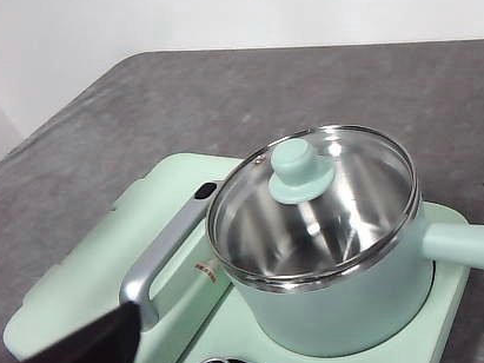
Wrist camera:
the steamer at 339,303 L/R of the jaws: Right.
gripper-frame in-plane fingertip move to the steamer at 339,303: Right: 0.017m and down: 0.122m.
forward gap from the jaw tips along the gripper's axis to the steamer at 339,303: 0.191m.
